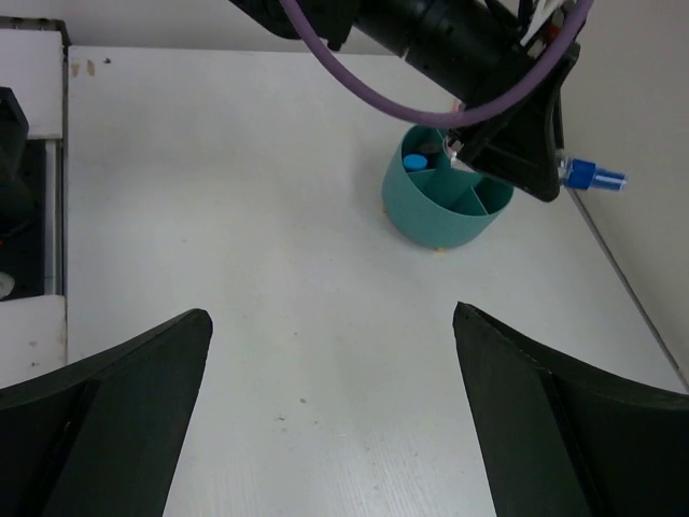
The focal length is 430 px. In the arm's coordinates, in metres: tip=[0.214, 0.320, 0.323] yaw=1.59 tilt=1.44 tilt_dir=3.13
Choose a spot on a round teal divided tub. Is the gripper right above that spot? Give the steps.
Round teal divided tub: pixel (475, 199)
Spot straight below the gripper: (261, 450)
Gap right in the picture ≈ 0.207 m
Gap up in the picture ≈ 0.256 m
Picture right, in the arm's axes = (cos(yaw), sin(yaw)) = (cos(1.59), sin(1.59)) = (-0.019, 1.000)
Picture up, in the arm's axes = (-sin(yaw), cos(yaw)) = (-1.000, -0.019)
Move = gap right · picture right + gap up · picture up = 0.207 · (-0.019, 1.000) + 0.256 · (-1.000, -0.019) = (-0.260, 0.202) m
Goal = tip + move = (0.214, 0.320) + (-0.260, 0.202) = (-0.046, 0.522) m
Distance to move = √((-0.260)² + 0.202²) = 0.329 m
Lined up (within 0.02 m)? 0.329 ≥ 0.02, so no
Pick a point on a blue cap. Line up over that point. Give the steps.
Blue cap: pixel (415, 162)
Spot straight below the gripper: (261, 450)
Gap right in the picture ≈ 0.127 m
Gap up in the picture ≈ 0.278 m
Picture right, in the arm's axes = (cos(yaw), sin(yaw)) = (cos(1.59), sin(1.59)) = (-0.019, 1.000)
Picture up, in the arm's axes = (-sin(yaw), cos(yaw)) = (-1.000, -0.019)
Move = gap right · picture right + gap up · picture up = 0.127 · (-0.019, 1.000) + 0.278 · (-1.000, -0.019) = (-0.280, 0.122) m
Goal = tip + move = (0.214, 0.320) + (-0.280, 0.122) = (-0.066, 0.442) m
Distance to move = √((-0.280)² + 0.122²) = 0.305 m
Already lined up (within 0.02 m)? 0.305 ≥ 0.02, so no
